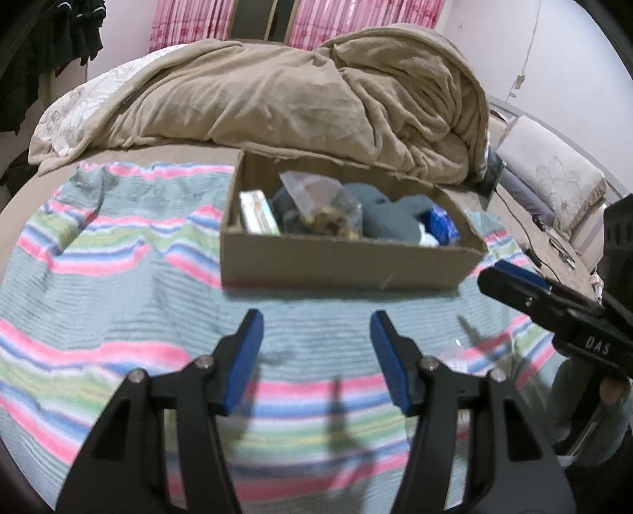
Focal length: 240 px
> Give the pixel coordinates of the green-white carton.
(257,214)
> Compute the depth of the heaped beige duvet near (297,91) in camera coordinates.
38.9cm.
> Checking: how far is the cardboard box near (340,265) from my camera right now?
18.4cm.
